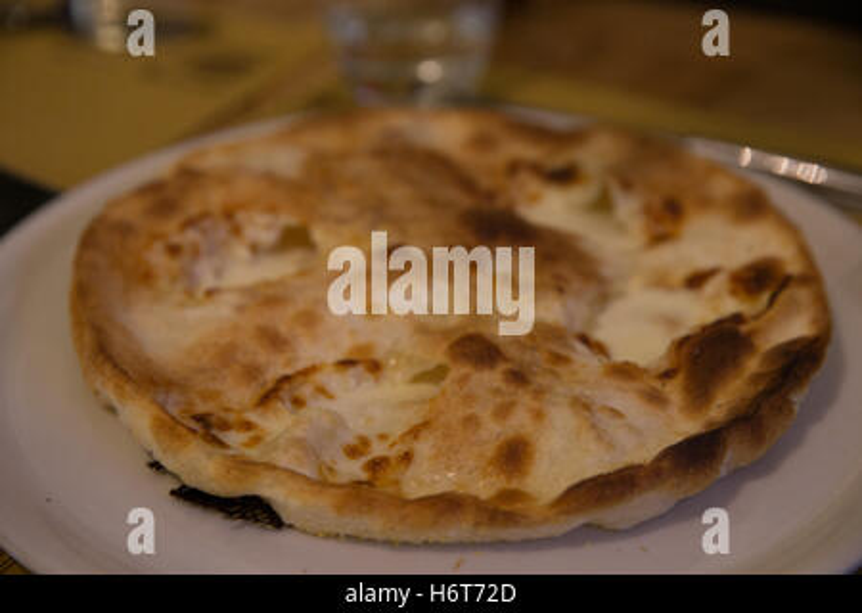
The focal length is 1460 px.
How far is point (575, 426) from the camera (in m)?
0.441
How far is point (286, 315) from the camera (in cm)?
49.1
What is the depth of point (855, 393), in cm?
47.5
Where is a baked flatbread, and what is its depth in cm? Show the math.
Location: (451, 391)
Edge pixels: (71, 311), (824, 334)
Apparent size = √((824 − 71)² + (334 − 311)²) = 753 px
True size ≈ 25.0 cm
Depth = focal length × true size / apparent size = 1460 × 25.0 / 753 = 48.5 cm
